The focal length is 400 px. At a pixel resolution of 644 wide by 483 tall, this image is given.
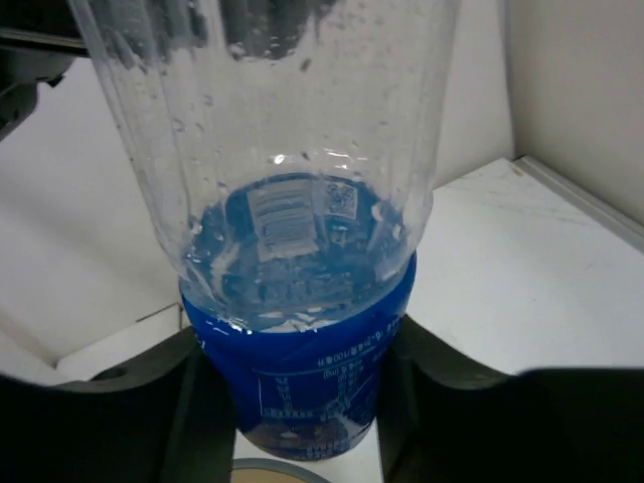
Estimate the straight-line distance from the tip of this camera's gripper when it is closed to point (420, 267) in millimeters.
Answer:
520

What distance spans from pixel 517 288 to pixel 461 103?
348mm

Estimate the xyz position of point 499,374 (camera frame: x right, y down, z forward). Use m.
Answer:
(0.031, 0.023, 0.069)

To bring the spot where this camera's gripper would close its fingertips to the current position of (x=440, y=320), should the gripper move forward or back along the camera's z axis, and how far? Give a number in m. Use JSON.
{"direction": "forward", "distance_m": 0.414}

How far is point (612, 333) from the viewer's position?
18.49 inches

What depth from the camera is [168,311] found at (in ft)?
2.570

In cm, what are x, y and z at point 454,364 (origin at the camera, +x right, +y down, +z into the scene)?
(2.5, 2.3, 7.6)

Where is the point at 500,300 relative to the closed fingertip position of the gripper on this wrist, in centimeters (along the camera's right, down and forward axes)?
(25.1, 5.9, 40.3)

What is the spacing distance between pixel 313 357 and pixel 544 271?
573mm

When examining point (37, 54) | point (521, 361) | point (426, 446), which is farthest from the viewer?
point (521, 361)

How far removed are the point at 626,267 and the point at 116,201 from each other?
2.476 ft

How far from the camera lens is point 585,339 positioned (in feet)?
1.562

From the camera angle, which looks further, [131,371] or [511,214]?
[511,214]

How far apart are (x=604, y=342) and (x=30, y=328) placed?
92.5 centimetres

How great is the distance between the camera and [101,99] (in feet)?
1.807

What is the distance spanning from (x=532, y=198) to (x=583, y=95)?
169 mm

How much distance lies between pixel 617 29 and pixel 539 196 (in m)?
0.253

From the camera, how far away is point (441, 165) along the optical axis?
760 millimetres

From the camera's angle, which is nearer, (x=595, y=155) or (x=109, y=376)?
(x=109, y=376)

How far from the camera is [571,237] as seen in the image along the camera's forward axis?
583 millimetres

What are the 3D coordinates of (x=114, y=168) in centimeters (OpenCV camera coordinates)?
(-32.4, -11.7, 61.0)

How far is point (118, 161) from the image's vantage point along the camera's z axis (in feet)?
1.985

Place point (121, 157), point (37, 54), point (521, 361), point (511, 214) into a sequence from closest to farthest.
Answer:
point (37, 54), point (521, 361), point (121, 157), point (511, 214)

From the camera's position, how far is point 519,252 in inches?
23.52

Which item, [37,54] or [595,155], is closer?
[37,54]

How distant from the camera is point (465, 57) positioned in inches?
26.11

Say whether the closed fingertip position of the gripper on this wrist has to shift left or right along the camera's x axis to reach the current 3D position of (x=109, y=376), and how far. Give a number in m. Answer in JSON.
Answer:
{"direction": "left", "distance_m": 0.034}
